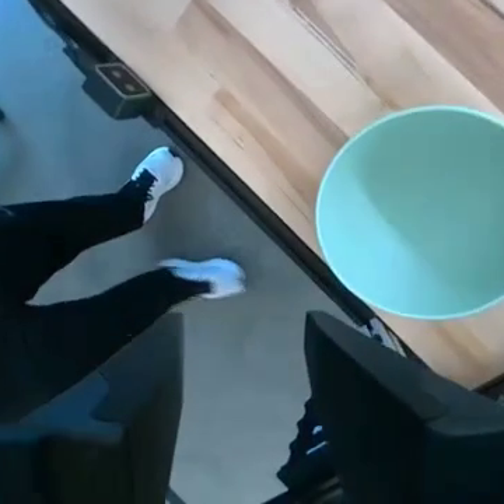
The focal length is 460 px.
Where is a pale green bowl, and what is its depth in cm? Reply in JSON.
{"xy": [438, 210], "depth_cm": 36.8}
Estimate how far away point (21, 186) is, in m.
1.650
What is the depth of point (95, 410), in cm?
6.2
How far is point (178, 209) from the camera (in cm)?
139.7
